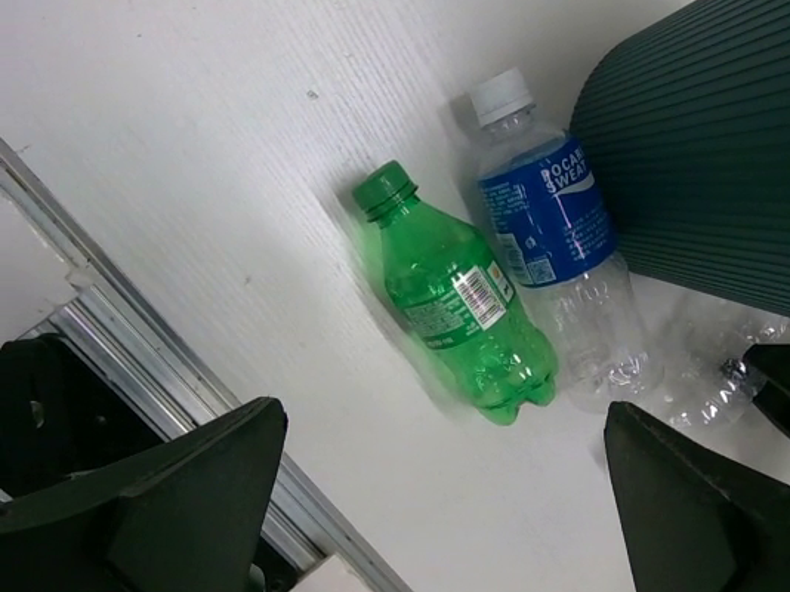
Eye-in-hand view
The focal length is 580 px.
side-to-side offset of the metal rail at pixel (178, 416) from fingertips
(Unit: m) Left by 0.150m
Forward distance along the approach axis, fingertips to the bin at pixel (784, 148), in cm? 11.3cm
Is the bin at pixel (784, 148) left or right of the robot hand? Right
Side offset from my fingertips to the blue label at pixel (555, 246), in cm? Right by 5.5cm
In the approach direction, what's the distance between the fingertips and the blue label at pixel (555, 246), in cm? 16.4cm
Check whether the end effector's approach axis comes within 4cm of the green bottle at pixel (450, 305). Nope
